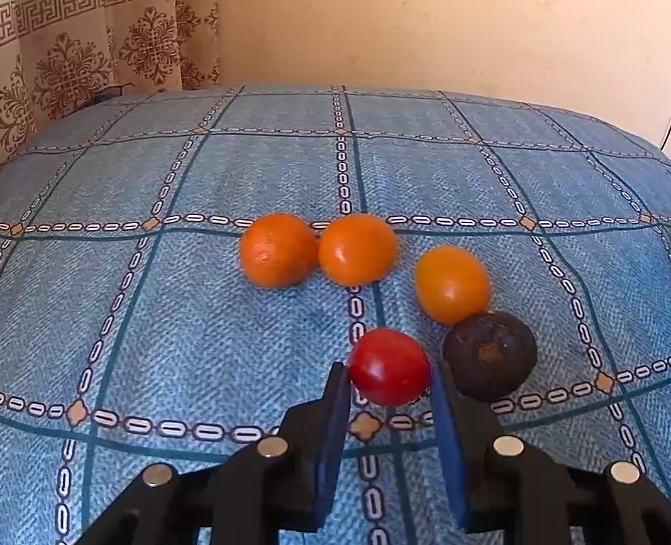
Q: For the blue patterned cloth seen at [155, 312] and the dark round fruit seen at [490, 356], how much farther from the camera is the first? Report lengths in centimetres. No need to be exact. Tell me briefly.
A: The blue patterned cloth seen at [155, 312] is 3 cm farther back.
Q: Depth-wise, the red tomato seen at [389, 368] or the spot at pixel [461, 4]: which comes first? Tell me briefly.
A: It's the red tomato seen at [389, 368].
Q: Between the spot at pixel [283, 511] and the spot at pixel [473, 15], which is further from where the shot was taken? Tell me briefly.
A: The spot at pixel [473, 15], by depth.
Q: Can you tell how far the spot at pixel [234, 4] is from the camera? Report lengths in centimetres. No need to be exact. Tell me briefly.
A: Roughly 81 cm.
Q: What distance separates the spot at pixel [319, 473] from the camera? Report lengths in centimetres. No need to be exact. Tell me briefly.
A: It's about 8 cm away.
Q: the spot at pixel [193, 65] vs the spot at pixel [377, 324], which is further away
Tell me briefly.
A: The spot at pixel [193, 65], it's more distant.
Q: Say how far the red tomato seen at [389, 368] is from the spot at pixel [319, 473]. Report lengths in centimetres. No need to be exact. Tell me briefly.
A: Around 5 cm, point to point.
